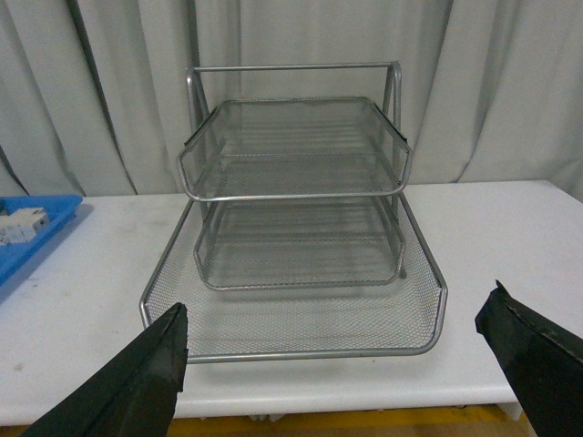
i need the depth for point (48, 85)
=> 61.6cm.
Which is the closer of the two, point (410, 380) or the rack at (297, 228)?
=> Point (410, 380).
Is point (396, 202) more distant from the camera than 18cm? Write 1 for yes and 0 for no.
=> 1
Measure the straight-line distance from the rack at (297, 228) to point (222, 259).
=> 14.2cm.
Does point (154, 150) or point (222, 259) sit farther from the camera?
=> Point (154, 150).
